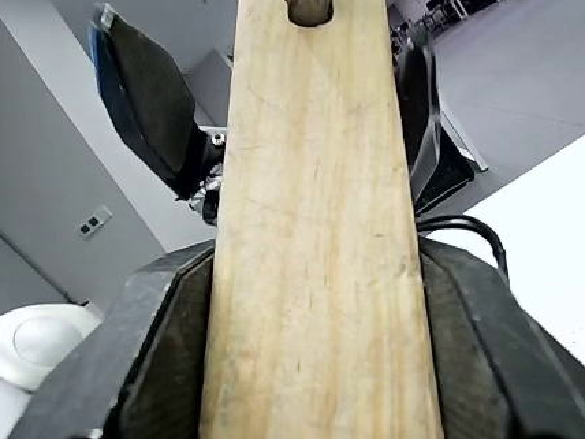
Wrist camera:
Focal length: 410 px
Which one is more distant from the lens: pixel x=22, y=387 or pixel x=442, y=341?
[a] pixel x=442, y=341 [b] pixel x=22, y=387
b
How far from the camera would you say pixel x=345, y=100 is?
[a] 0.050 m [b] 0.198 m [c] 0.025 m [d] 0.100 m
d
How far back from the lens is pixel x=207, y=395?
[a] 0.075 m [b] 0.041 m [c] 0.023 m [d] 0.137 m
a
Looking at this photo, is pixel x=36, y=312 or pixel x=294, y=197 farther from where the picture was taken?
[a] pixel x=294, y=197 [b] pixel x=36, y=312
b
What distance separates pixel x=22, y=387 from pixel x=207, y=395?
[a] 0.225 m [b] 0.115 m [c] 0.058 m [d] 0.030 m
a
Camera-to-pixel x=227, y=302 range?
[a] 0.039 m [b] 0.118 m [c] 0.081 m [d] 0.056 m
c
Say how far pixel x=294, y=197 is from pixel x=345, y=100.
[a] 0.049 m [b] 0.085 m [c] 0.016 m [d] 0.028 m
d
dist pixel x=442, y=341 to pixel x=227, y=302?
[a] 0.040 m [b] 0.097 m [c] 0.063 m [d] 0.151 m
a
